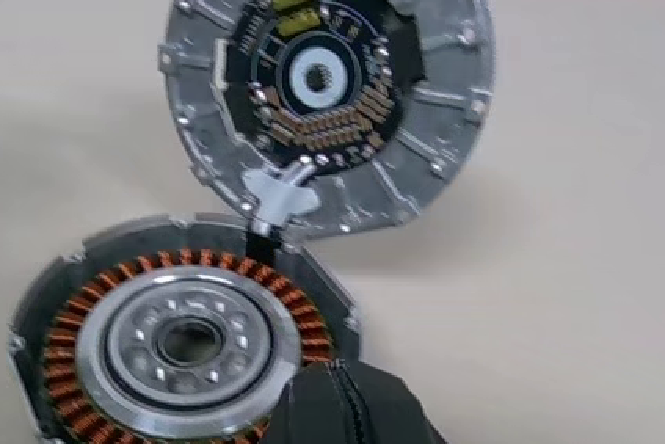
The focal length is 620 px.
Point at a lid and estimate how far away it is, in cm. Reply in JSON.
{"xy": [327, 60], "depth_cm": 17.0}
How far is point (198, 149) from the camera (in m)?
0.190
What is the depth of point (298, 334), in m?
0.172
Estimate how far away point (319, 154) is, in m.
0.181
